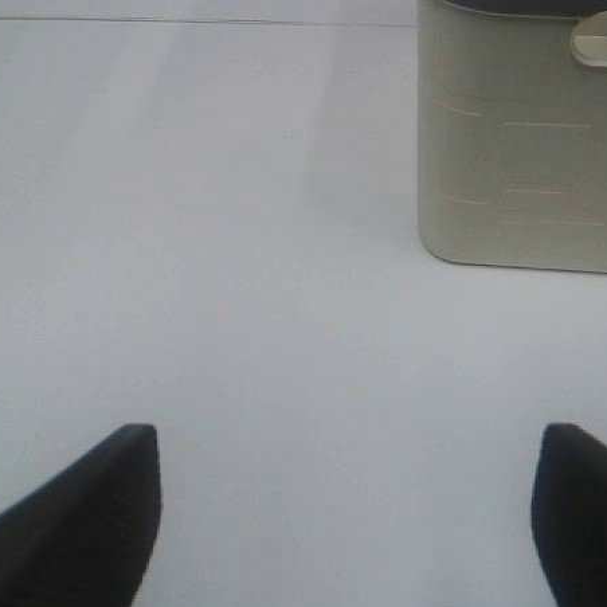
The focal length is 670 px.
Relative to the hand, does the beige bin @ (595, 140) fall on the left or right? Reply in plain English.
To bring the tool in line with the beige bin @ (595, 140), nudge it right.
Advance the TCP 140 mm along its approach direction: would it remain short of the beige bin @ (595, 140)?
yes
